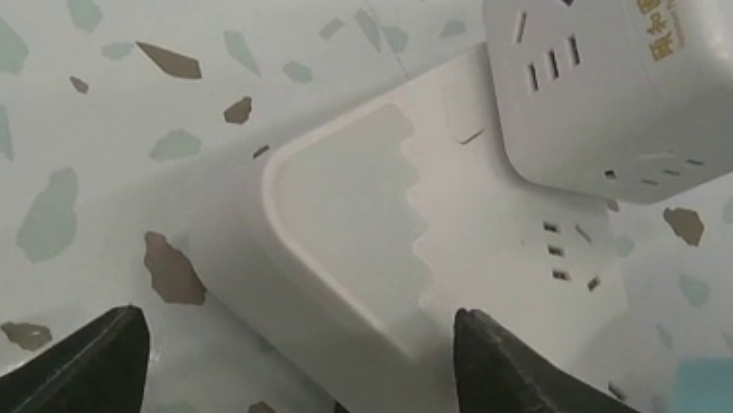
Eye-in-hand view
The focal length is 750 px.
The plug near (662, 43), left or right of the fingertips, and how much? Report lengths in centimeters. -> 7.1 right
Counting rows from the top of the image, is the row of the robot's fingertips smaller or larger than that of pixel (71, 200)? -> larger
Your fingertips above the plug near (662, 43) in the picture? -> no
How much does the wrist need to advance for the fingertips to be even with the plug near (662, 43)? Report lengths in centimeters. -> 3.8
